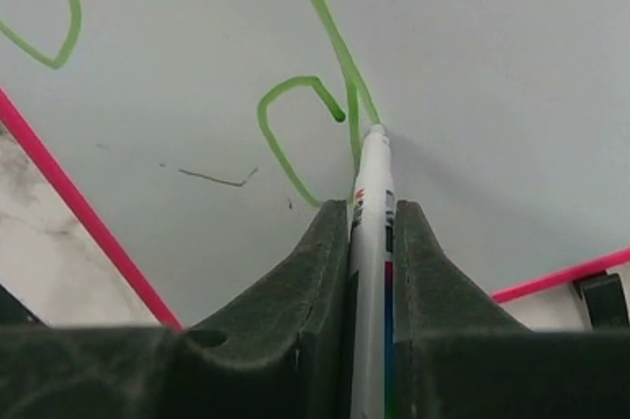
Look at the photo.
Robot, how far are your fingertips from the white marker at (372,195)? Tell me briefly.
It's 0.6 cm.
